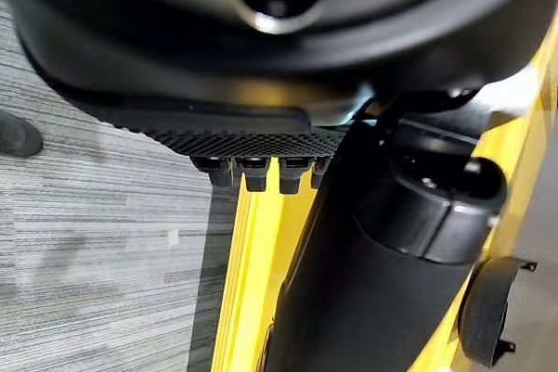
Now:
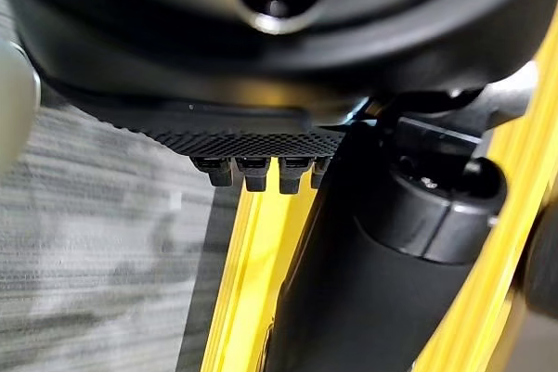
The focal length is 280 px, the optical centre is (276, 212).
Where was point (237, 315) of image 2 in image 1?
[238, 336]
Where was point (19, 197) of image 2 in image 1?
[33, 256]
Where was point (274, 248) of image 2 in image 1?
[267, 273]
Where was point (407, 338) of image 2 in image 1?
on the gripper
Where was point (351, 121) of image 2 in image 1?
on the gripper
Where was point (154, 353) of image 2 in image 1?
[165, 370]
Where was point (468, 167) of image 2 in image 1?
on the gripper
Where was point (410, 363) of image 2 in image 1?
on the gripper
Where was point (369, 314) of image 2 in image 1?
on the gripper
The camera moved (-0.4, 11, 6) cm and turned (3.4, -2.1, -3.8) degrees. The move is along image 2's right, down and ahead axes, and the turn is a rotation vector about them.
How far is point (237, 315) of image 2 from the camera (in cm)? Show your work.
Same point in image 1: (238, 336)
Lens distortion: small
With the camera's turn undone = (238, 336) rotated by (-3.4, 2.1, 3.8) degrees = (239, 353)
Disparity in y = 353 - 315 = 38 px
Pixels from centre = 353 - 212 = 141 px
Depth = (focal length × move down - pixels from centre × move ahead) / disparity = (280 × 11 - 141 × 6) / 38 = (3080 - 846) / 38 = 2234 / 38 = 58.8 cm
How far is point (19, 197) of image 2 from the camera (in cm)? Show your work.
Same point in image 1: (33, 256)
Lens distortion: small
With the camera's turn undone = (33, 256) rotated by (-3.4, 2.1, 3.8) degrees = (45, 256)
Disparity in y = 256 - 197 = 59 px
Pixels from centre = 256 - 212 = 44 px
Depth = (focal length × move down - pixels from centre × move ahead) / disparity = (280 × 11 - 44 × 6) / 59 = (3080 - 264) / 59 = 2816 / 59 = 47.7 cm
